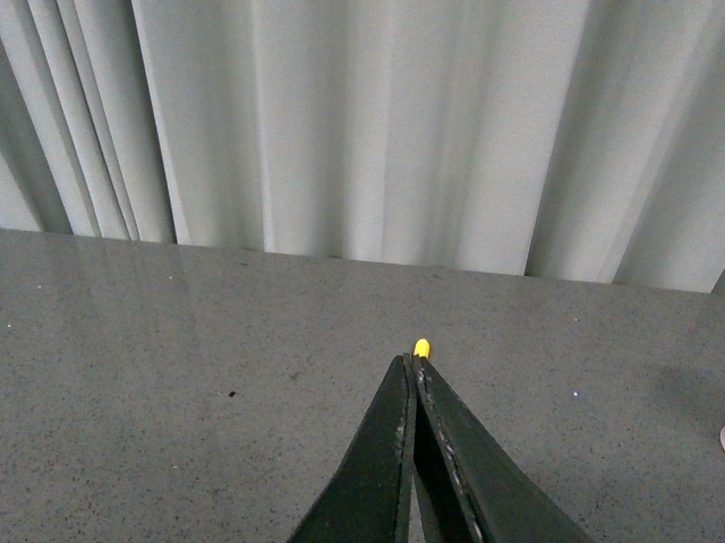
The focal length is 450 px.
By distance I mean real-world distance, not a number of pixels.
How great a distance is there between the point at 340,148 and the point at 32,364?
431 millimetres

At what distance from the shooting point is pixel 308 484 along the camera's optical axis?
360 millimetres

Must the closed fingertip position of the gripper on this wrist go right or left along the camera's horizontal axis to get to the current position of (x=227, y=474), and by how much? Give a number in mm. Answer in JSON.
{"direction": "left", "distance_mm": 119}

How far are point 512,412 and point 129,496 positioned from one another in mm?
340

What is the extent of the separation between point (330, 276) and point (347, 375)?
0.664 feet

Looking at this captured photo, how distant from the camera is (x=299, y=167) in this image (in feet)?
1.986

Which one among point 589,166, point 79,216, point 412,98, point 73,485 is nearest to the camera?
point 73,485

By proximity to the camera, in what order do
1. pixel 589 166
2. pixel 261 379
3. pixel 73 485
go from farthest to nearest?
pixel 589 166, pixel 261 379, pixel 73 485

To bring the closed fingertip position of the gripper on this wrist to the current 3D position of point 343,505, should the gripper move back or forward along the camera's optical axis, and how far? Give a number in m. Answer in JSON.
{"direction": "back", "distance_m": 0.042}

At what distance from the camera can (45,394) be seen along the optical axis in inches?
17.04

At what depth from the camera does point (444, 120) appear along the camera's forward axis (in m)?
0.567

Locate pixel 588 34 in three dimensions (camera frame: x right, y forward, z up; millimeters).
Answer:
(247, 489, 266)

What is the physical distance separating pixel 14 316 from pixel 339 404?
1.354ft

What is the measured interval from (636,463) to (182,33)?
652 millimetres

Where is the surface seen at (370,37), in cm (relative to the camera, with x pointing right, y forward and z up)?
(1.0, 50.7, 27.1)

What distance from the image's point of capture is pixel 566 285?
2.137 ft

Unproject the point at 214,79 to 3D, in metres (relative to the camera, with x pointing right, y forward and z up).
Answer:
(-0.187, 0.570, 0.252)

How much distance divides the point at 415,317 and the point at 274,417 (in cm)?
22.1

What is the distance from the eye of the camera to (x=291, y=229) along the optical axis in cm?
65.6

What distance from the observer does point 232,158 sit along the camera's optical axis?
24.87 inches

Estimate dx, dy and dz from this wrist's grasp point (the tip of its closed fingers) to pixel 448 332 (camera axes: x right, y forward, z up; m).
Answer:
(0.093, 0.439, -0.043)

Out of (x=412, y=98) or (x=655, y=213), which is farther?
(x=655, y=213)

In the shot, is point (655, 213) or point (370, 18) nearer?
point (370, 18)

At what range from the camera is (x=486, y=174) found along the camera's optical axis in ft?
1.922

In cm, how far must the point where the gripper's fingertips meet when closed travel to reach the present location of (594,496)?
35.3

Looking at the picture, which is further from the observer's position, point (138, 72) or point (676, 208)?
point (676, 208)

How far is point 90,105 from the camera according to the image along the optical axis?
1.907ft
